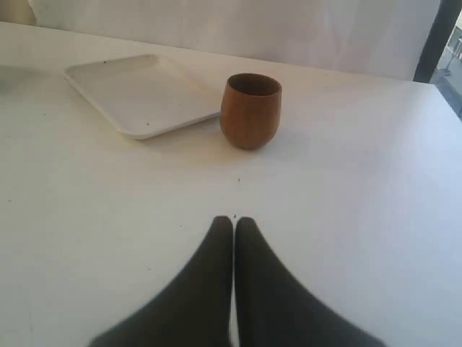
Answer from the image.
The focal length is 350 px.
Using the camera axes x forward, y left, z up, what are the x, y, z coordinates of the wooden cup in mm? (397, -23, 59)
